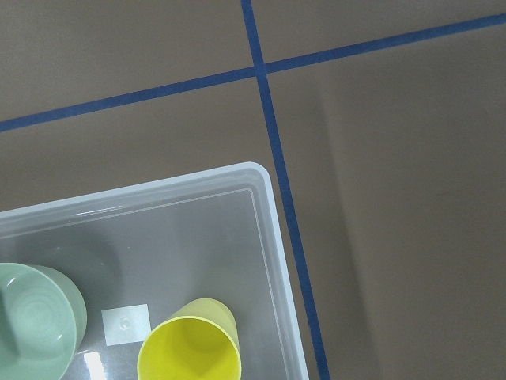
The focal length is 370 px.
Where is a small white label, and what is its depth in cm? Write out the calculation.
Position in the image: (125, 324)
Endpoints: (104, 328), (149, 322)
Span in pixels = sqrt((149 - 104)^2 + (328 - 322)^2) = 45 px
Real span ≈ 4.4 cm
Depth = focal length * real span / span in pixels = 370 * 4.4 / 45 = 36.2 cm
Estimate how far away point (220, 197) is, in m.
0.349
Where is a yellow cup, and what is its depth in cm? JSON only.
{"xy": [190, 350], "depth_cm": 33.8}
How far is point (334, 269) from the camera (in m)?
0.350
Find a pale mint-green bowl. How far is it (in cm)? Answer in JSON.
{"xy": [35, 321], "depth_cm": 35.2}
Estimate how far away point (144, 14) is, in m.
0.352
